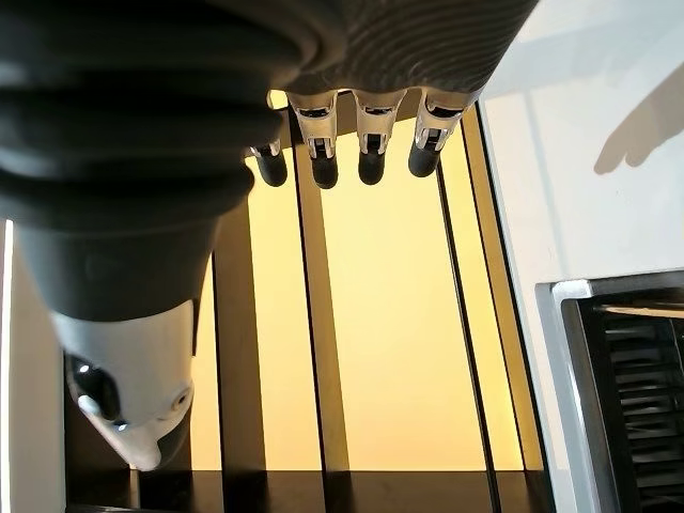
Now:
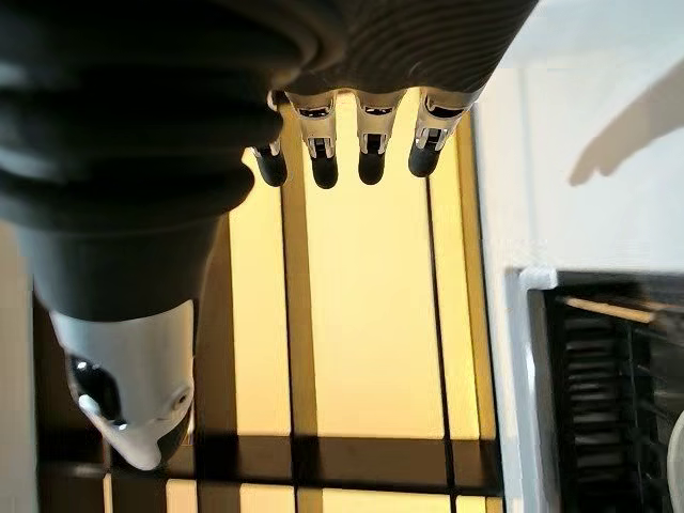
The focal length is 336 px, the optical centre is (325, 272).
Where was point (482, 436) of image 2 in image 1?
[527, 466]
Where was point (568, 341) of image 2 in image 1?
[611, 352]
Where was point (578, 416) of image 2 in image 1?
[632, 433]
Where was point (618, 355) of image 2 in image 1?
[666, 364]
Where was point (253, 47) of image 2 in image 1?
on the gripper
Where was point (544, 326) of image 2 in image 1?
[584, 338]
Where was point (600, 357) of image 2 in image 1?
[647, 368]
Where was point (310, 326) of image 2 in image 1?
[335, 355]
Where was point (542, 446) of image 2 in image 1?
[596, 469]
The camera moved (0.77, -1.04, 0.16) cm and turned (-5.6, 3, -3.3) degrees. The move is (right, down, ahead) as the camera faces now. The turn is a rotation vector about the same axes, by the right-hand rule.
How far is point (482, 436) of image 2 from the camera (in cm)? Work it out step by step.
Match in image 1: (527, 466)
Lens distortion: small
Corrected for the turn = (527, 466) rotated by (5.6, -3, 3.3) degrees = (485, 430)
Parallax in y = 430 - 436 = -6 px, too small to triangulate
Depth ≈ 58.2 cm
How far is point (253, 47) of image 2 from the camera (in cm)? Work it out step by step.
Match in image 1: it moves with the camera, so can't triangulate
Depth ≈ 5.4 cm
